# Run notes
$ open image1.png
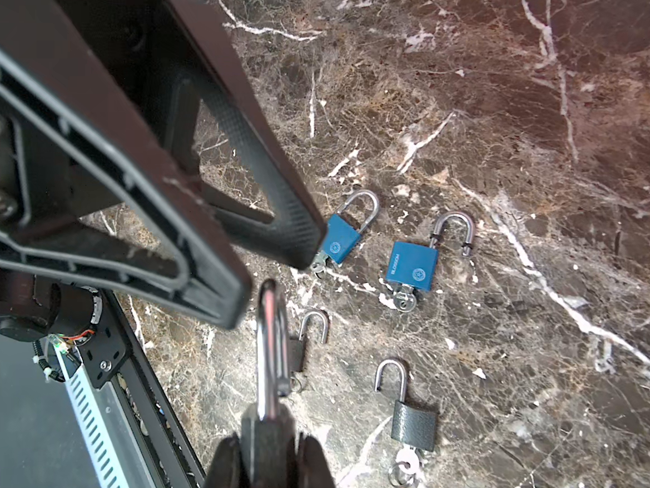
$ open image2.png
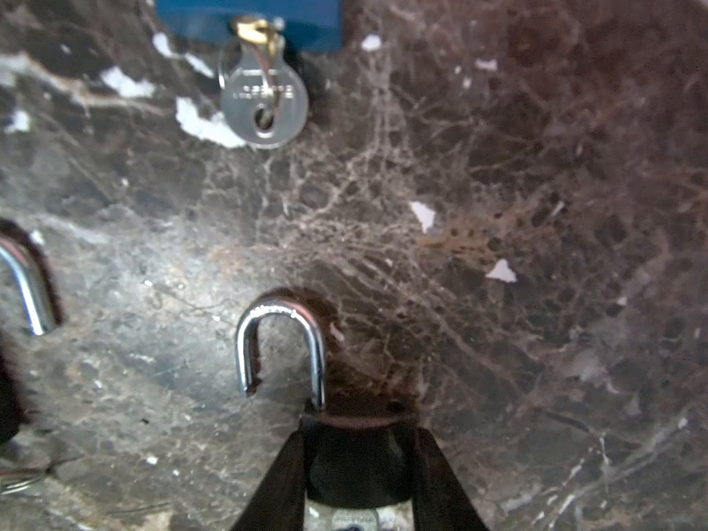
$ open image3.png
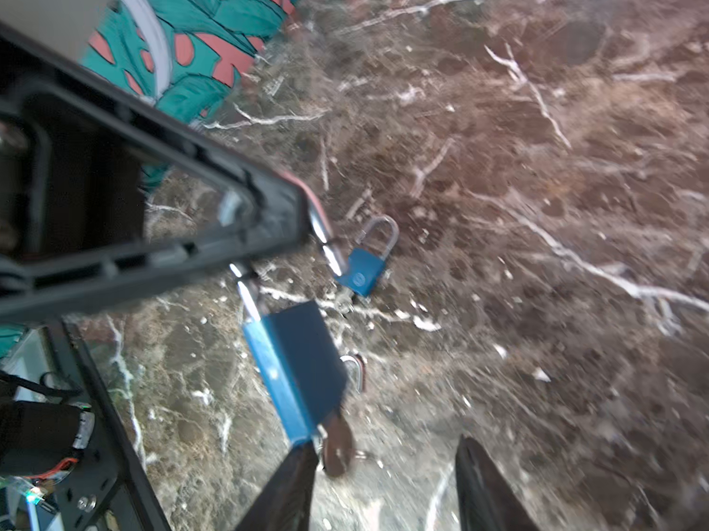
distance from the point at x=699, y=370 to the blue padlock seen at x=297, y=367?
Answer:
Around 8.6 inches
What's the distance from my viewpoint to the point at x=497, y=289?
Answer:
Around 9.0 inches
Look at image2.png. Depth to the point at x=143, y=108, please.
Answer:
Around 3.0 inches
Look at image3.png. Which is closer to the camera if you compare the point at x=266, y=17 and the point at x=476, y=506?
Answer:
The point at x=476, y=506
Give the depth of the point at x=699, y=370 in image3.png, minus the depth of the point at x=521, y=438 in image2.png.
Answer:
2.3 inches
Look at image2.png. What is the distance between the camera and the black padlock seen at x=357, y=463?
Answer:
Around 3.1 inches
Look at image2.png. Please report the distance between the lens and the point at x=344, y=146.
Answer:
Around 3.1 inches
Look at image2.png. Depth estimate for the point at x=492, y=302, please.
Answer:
Around 3.4 inches
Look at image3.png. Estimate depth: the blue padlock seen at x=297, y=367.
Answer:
Around 3.5 inches
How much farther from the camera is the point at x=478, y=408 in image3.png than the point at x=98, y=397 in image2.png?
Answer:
4.4 inches
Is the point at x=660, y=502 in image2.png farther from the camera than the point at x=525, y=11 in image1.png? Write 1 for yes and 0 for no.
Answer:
0
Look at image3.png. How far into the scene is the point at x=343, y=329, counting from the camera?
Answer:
Around 11.0 inches
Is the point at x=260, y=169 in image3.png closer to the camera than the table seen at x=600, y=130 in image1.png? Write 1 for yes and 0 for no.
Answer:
1
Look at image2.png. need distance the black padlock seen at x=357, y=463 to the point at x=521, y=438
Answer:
Around 2.2 inches
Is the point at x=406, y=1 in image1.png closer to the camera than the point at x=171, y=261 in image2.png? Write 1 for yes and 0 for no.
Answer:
0
